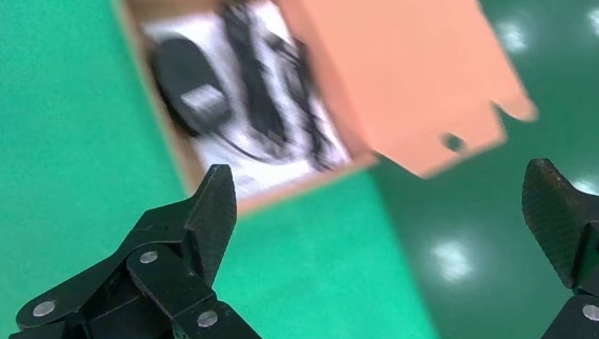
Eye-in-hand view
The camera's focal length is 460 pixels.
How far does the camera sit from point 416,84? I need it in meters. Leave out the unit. 0.515
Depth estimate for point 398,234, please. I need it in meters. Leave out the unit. 0.519
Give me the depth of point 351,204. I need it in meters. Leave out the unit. 0.513
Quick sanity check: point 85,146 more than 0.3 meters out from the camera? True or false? true
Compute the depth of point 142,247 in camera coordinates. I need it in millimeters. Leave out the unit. 109
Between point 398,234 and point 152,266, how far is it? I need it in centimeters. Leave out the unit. 44.5
